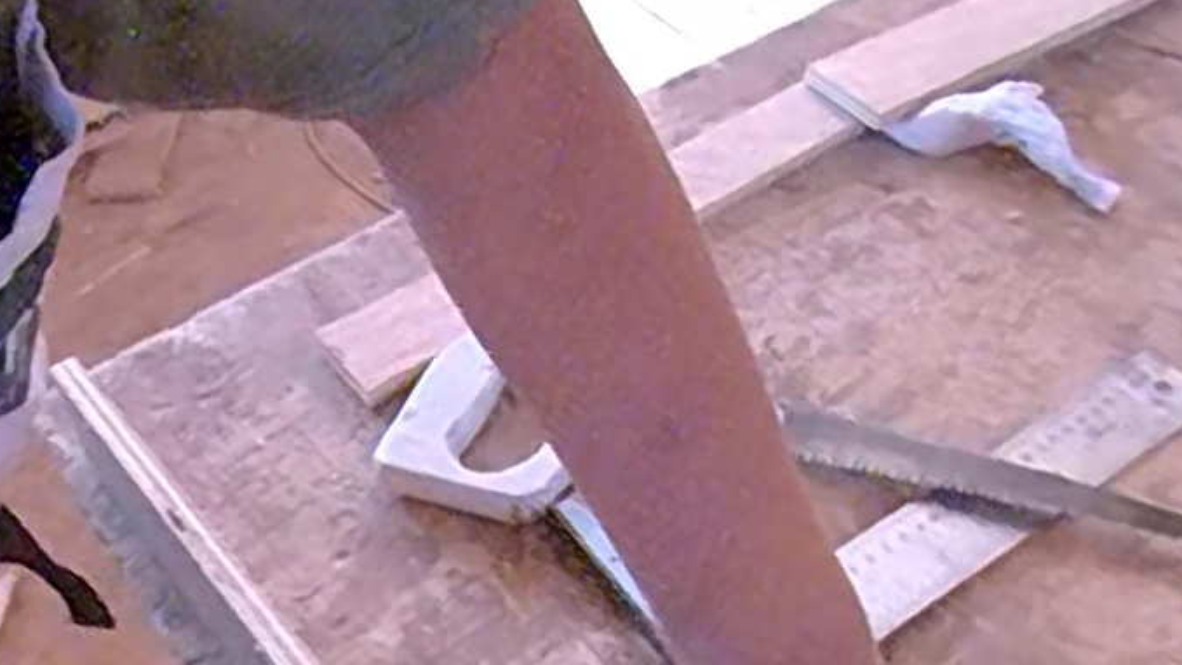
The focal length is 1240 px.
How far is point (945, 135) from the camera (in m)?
0.713
